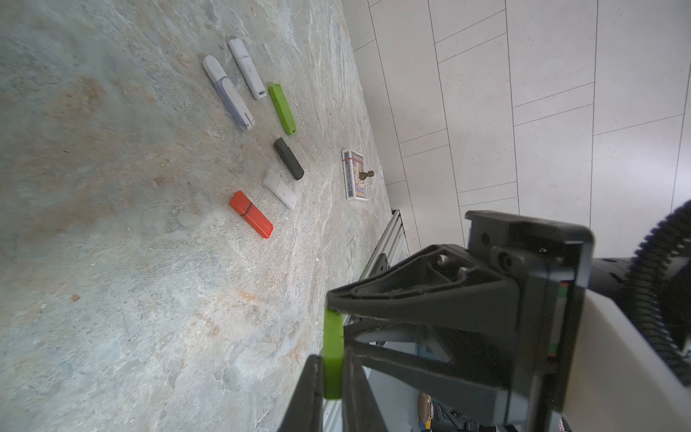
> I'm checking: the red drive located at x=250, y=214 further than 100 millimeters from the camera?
Yes
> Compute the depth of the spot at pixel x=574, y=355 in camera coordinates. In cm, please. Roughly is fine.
The camera is 10 centimeters from the spot at pixel x=574, y=355.
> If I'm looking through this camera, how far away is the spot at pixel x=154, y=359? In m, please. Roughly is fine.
It's about 0.17 meters away.
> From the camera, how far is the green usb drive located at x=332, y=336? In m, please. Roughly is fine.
Depth: 0.10 meters.
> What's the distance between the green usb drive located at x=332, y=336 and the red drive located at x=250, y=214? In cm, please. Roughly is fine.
About 17 centimeters.
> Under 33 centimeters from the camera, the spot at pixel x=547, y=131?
No
